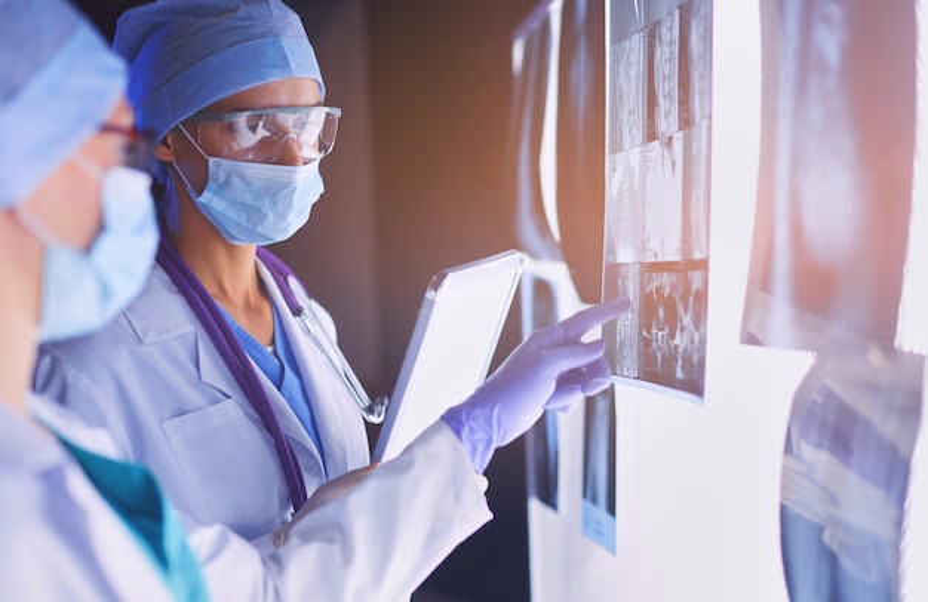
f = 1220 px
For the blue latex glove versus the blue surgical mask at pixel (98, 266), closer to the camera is the blue surgical mask.
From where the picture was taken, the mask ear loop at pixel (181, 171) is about 1.248 meters away.
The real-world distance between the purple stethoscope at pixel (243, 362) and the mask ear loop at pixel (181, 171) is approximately 0.215 meters.
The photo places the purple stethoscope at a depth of 1.187 meters.
